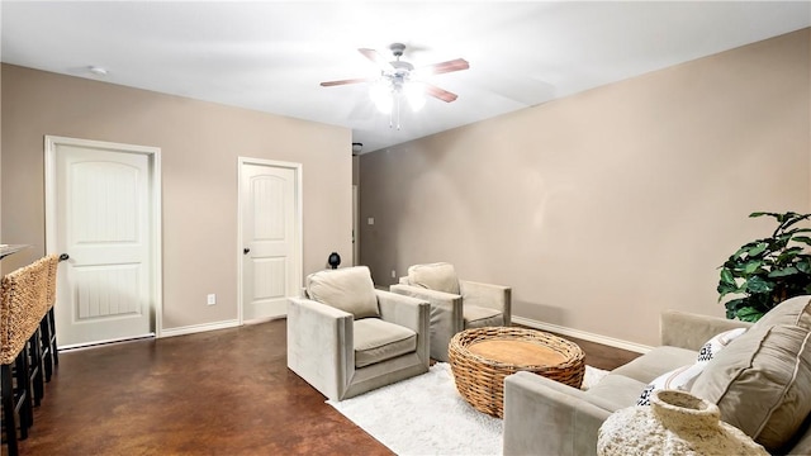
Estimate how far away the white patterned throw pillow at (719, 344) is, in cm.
167.6
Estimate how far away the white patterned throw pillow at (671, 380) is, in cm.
133.7
